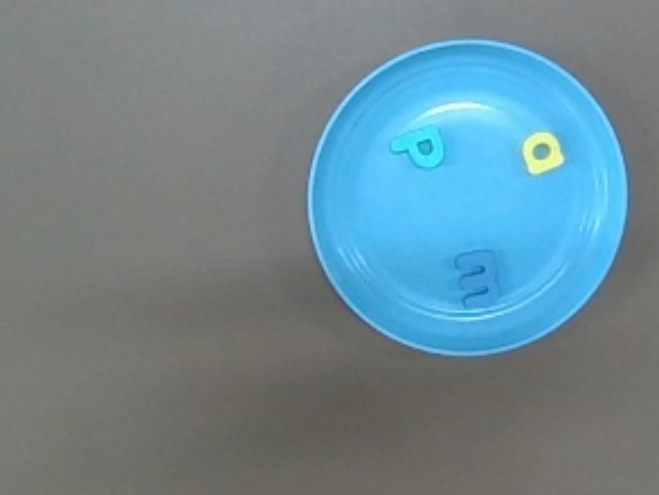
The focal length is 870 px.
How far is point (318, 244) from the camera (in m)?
0.532
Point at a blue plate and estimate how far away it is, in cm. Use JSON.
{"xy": [471, 181], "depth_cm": 55.4}
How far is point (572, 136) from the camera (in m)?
0.547
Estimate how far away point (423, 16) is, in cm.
54.6
